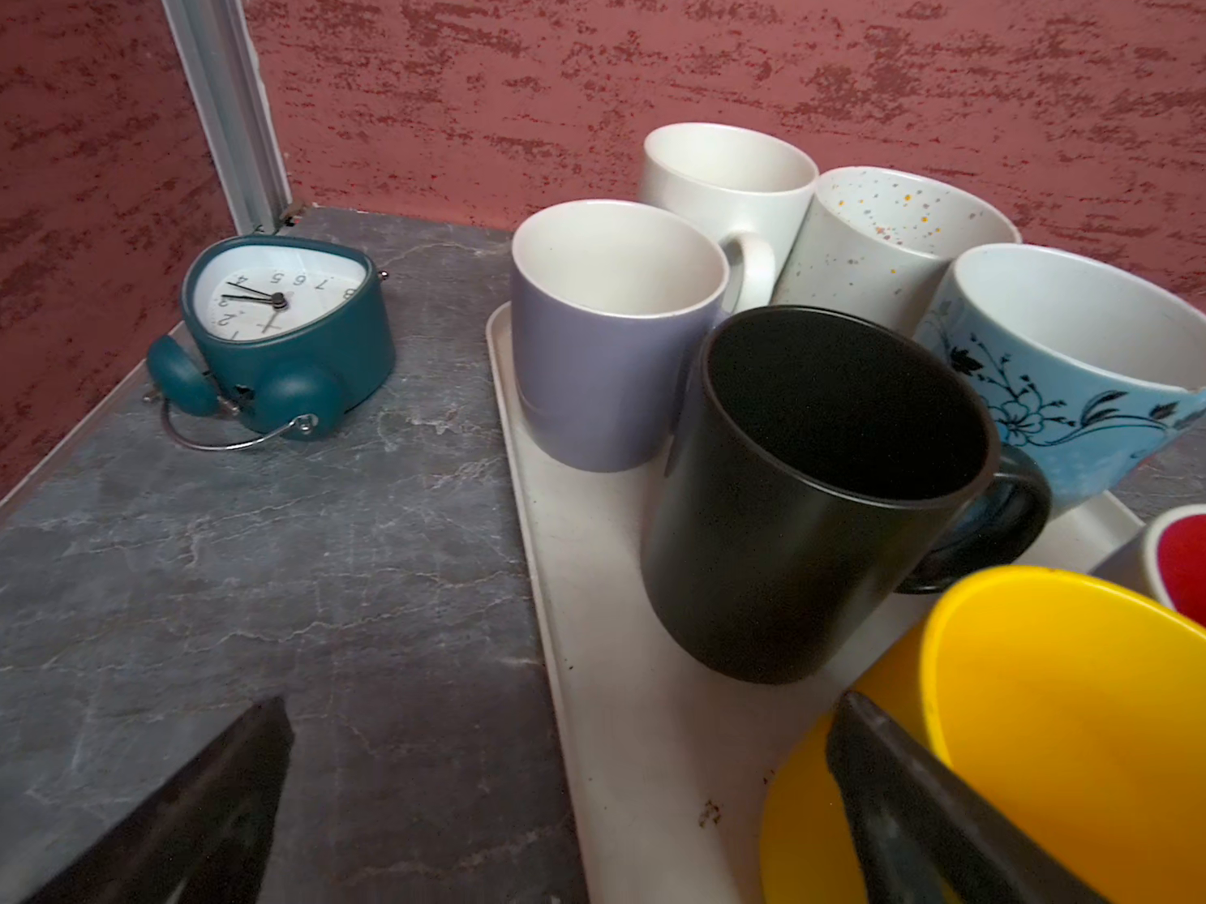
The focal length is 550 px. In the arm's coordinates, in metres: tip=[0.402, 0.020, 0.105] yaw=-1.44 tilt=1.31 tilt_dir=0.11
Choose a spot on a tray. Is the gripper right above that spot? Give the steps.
Tray: at (675, 739)
Spot straight below the gripper: (533, 868)
Offset right in the picture: about 0.045 m
Offset up in the picture: about 0.031 m
Picture right, in the arm's axes = (cos(yaw), sin(yaw)) = (cos(-1.44), sin(-1.44)) = (0.130, -0.991)
Picture up, in the arm's axes = (-sin(yaw), cos(yaw)) = (0.991, 0.130)
Move = offset right * picture right + offset up * picture up = 0.045 * (0.130, -0.991) + 0.031 * (0.991, 0.130) = (0.037, -0.041) m
Target = tip + move = (0.402, 0.020) + (0.037, -0.041) = (0.439, -0.021) m
Length of the move = sqrt(0.037^2 + (-0.041)^2) = 0.055 m
Lined up (within 0.02 m)? 0.055 >= 0.02, so no
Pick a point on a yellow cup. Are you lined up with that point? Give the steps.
Yellow cup: at (1161, 764)
Spot straight below the gripper: (533, 868)
Offset right in the picture: about 0.131 m
Offset up in the picture: about 0.003 m
Picture right, in the arm's axes = (cos(yaw), sin(yaw)) = (cos(-1.44), sin(-1.44)) = (0.130, -0.991)
Picture up, in the arm's axes = (-sin(yaw), cos(yaw)) = (0.991, 0.130)
Move = offset right * picture right + offset up * picture up = 0.131 * (0.130, -0.991) + 0.003 * (0.991, 0.130) = (0.020, -0.129) m
Target = tip + move = (0.402, 0.020) + (0.020, -0.129) = (0.422, -0.109) m
Length of the move = sqrt(0.020^2 + (-0.129)^2) = 0.131 m
Lined up (within 0.02 m)? 0.131 >= 0.02, so no
